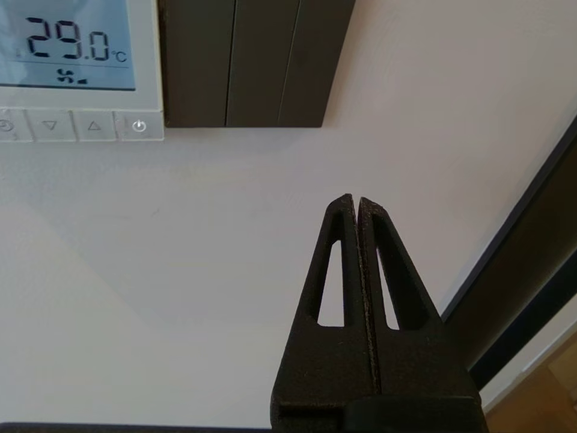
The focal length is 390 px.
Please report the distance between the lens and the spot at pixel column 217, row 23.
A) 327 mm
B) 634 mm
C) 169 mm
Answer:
C
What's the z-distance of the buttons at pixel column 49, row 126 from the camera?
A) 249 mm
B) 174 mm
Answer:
B
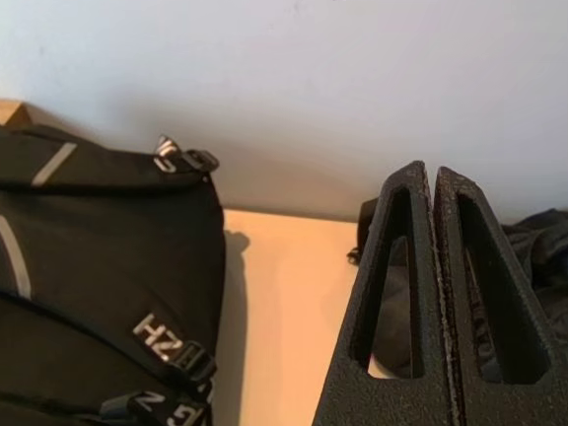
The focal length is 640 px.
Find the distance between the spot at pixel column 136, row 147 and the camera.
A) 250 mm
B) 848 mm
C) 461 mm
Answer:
B
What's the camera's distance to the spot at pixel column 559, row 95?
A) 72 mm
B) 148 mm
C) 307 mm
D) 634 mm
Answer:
D
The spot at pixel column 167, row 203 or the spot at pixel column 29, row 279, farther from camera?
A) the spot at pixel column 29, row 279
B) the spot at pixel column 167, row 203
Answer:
B
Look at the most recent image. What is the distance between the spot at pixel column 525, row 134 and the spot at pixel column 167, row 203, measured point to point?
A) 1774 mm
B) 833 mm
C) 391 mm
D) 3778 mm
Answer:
C
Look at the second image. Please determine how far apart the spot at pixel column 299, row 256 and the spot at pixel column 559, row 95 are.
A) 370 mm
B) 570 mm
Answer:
A
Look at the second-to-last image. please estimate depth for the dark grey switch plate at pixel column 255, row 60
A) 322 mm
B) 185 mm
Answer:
B
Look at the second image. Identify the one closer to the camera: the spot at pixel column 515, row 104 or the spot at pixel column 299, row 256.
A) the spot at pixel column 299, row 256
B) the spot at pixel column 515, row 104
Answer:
B
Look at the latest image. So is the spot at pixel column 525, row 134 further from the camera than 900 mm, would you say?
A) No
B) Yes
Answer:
A
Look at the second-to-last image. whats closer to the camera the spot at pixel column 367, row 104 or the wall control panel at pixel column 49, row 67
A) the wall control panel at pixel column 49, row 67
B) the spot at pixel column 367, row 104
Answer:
A
